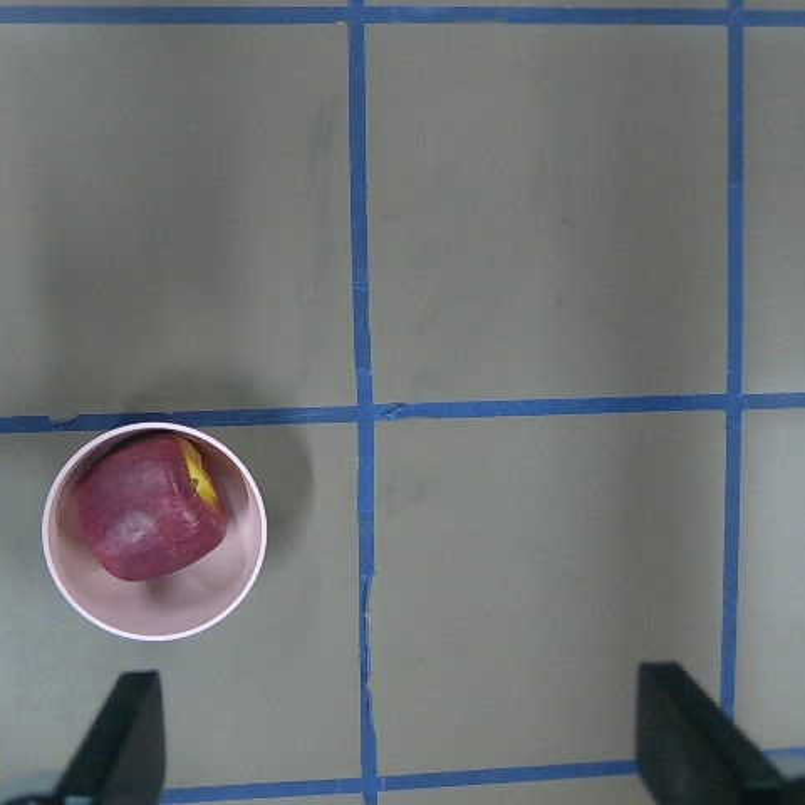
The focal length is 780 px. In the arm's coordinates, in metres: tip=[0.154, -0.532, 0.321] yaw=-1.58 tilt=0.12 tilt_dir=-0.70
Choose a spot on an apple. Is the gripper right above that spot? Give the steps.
Apple: pixel (150, 512)
Going straight down, the gripper lands at: (321, 494)
Error right in the picture: about -0.093 m
Error up in the picture: about 0.002 m
Picture right, in the arm's axes = (cos(yaw), sin(yaw)) = (cos(-1.58), sin(-1.58)) = (-0.009, -1.000)
Picture up, in the arm's axes = (-sin(yaw), cos(yaw)) = (1.000, -0.009)
Move = error right * picture right + error up * picture up = -0.093 * (-0.009, -1.000) + 0.002 * (1.000, -0.009) = (0.003, 0.093) m
New position = tip + move = (0.154, -0.532) + (0.003, 0.093) = (0.157, -0.439) m
Length of the move = sqrt(0.003^2 + 0.093^2) = 0.093 m
Lined up (within 0.02 m)? 0.093 >= 0.02, so no
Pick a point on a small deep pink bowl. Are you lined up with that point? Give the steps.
Small deep pink bowl: pixel (178, 604)
Going straight down, the gripper lands at: (321, 494)
Error right in the picture: about -0.085 m
Error up in the picture: about -0.059 m
Picture right, in the arm's axes = (cos(yaw), sin(yaw)) = (cos(-1.58), sin(-1.58)) = (-0.009, -1.000)
Picture up, in the arm's axes = (-sin(yaw), cos(yaw)) = (1.000, -0.009)
Move = error right * picture right + error up * picture up = -0.085 * (-0.009, -1.000) + (-0.059) * (1.000, -0.009) = (-0.058, 0.086) m
New position = tip + move = (0.154, -0.532) + (-0.058, 0.086) = (0.096, -0.446) m
Length of the move = sqrt((-0.058)^2 + 0.086^2) = 0.104 m
Lined up (within 0.02 m)? 0.104 >= 0.02, so no
